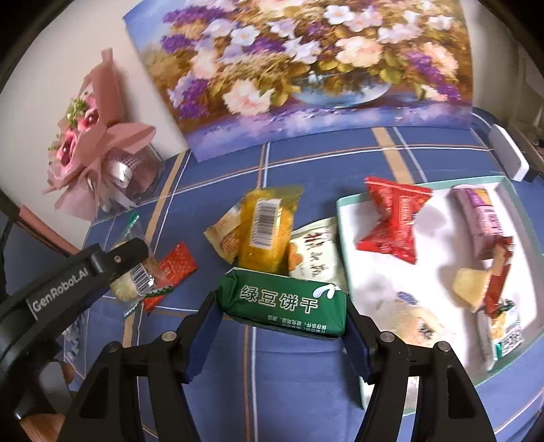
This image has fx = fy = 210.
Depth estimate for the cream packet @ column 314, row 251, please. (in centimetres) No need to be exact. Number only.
22
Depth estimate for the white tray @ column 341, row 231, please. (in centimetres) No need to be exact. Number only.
21
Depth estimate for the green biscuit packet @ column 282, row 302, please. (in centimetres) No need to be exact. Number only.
10
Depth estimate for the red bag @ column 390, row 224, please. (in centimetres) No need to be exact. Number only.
17
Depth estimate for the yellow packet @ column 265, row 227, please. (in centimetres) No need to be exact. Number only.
20
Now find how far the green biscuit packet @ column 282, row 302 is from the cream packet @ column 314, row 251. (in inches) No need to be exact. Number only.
5
